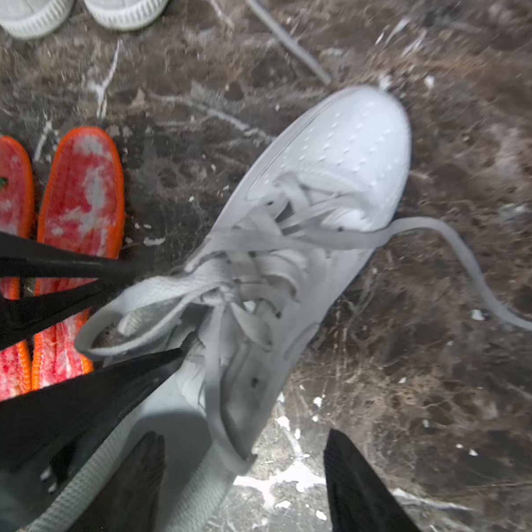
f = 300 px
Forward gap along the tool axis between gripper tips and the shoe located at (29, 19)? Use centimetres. Approx. 27.0 centimetres
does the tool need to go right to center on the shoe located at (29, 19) No
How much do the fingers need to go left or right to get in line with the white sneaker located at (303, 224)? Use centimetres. Right 2.8 centimetres
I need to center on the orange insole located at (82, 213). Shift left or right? Left
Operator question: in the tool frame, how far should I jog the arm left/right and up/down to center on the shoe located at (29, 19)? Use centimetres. Left 19.4 centimetres / up 15.9 centimetres
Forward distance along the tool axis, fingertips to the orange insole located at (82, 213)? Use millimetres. Approx. 178 millimetres
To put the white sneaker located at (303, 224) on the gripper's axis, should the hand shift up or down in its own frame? Up
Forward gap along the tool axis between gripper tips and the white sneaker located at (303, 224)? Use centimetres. Approx. 7.3 centimetres
